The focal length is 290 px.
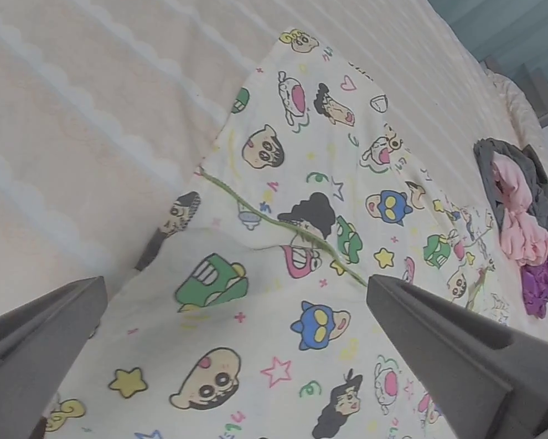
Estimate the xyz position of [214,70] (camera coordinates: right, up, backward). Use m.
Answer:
(-0.055, 0.139, -0.241)

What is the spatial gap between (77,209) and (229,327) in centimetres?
12.9

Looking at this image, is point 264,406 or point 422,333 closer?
point 422,333

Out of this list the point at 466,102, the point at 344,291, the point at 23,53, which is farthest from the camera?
the point at 466,102

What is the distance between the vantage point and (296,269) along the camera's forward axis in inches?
9.18

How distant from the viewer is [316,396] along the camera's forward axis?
0.233 meters

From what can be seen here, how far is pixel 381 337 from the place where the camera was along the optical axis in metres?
0.286

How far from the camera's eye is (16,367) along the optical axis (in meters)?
0.048

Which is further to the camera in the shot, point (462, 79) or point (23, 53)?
point (462, 79)

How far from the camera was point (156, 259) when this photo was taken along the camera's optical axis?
182mm

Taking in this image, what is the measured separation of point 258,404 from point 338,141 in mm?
254

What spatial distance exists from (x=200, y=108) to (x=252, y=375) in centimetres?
21.3

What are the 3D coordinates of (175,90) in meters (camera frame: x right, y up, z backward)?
(-0.083, 0.106, -0.214)

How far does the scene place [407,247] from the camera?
32.8 centimetres

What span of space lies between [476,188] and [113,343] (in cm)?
65.9

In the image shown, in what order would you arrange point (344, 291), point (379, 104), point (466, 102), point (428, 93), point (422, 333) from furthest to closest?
point (466, 102) → point (428, 93) → point (379, 104) → point (344, 291) → point (422, 333)

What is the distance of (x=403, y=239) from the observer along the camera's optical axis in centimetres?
32.6

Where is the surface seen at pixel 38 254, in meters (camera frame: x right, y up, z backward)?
(-0.138, -0.029, -0.141)

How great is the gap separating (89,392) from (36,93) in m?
0.201

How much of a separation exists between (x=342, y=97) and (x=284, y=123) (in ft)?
0.375

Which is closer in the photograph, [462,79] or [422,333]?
[422,333]

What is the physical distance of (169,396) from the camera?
172 mm

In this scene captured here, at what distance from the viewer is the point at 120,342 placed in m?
0.161
